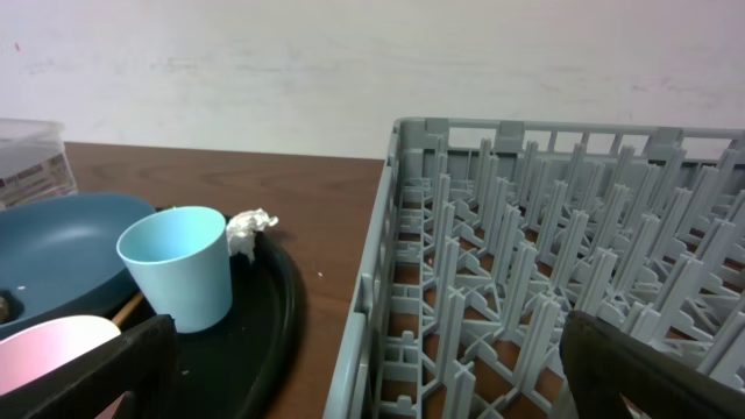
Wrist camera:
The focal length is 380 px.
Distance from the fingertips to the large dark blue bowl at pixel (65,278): sixteen inches.
